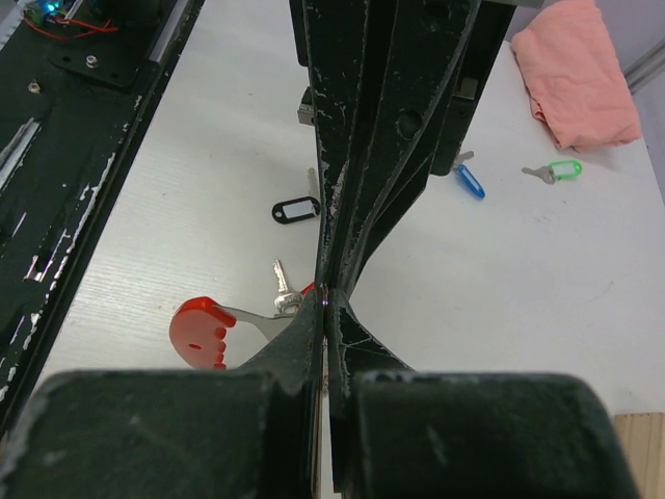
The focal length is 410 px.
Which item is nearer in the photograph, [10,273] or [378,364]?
[378,364]

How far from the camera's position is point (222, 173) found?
0.372 meters

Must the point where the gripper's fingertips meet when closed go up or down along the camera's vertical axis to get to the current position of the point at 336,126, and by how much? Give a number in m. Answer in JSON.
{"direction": "up", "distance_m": 0.059}

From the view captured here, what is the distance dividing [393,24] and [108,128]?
0.320 metres

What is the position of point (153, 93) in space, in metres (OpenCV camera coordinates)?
(-0.170, -0.149, 0.382)

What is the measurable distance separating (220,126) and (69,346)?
0.232 meters

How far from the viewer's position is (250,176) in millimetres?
381

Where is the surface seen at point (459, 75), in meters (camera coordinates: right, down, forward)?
(0.047, -0.064, 0.148)

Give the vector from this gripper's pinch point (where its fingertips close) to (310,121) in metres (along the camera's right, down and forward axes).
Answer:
(-0.009, -0.079, 0.046)

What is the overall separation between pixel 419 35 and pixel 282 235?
10.54 inches

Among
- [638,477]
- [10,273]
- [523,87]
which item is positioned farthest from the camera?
[523,87]

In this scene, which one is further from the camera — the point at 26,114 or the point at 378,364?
the point at 26,114

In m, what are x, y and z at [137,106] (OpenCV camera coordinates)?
(-0.179, -0.132, 0.369)

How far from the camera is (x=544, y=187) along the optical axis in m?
0.523

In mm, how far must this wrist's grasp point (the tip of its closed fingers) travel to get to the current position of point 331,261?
14

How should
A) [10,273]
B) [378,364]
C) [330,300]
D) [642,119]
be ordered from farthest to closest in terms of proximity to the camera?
[642,119], [10,273], [330,300], [378,364]

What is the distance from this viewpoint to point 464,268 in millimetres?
424

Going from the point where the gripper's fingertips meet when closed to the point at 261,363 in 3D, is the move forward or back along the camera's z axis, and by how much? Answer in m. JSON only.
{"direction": "back", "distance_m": 0.068}

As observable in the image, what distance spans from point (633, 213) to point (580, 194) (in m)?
0.097

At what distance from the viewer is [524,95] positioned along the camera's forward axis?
593 mm

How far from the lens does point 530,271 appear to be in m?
0.454

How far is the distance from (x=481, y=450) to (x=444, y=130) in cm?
15.1

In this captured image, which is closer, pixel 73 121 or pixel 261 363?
pixel 261 363

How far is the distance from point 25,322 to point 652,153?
0.861 meters

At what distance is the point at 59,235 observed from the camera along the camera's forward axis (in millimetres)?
302

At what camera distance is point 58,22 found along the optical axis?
36.5 cm

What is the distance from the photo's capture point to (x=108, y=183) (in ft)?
1.089
